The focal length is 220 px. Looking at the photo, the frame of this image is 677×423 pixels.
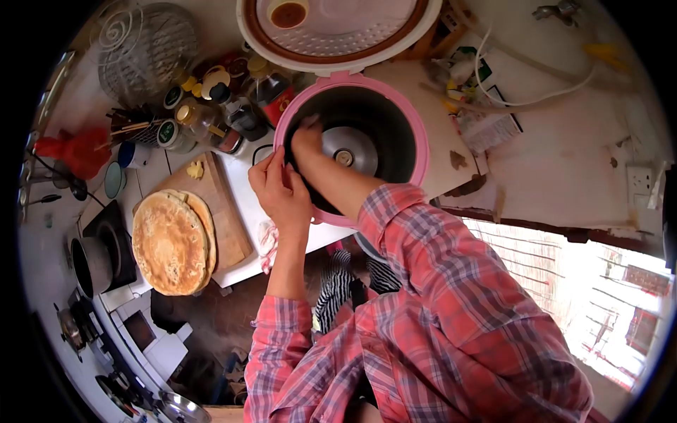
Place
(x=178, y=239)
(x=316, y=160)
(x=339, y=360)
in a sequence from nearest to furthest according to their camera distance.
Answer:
(x=339, y=360) → (x=316, y=160) → (x=178, y=239)

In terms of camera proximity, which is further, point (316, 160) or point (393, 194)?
point (316, 160)

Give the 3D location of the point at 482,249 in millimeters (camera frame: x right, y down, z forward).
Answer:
(140, 30, 199)

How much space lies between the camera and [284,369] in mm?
232

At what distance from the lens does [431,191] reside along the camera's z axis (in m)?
0.591

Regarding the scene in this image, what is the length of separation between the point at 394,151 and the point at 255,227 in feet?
1.291

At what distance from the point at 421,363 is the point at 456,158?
571mm

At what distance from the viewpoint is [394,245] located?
0.779 feet

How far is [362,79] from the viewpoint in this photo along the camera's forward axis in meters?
0.317

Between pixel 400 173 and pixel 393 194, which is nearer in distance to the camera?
pixel 393 194

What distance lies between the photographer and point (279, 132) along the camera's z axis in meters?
0.308

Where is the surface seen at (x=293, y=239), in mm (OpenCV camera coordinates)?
(-79, 26, 296)

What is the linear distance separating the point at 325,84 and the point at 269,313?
37.0cm

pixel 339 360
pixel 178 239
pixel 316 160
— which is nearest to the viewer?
pixel 339 360

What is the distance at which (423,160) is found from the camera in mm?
348

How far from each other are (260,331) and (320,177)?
0.249 metres

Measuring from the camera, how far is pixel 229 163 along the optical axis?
0.506 m

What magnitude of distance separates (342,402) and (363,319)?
0.134 m

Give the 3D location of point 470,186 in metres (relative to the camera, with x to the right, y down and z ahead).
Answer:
(0.404, -0.115, 0.648)

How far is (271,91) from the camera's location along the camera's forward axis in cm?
31.3

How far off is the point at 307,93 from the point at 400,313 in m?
0.349

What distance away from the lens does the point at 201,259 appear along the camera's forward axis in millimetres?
455
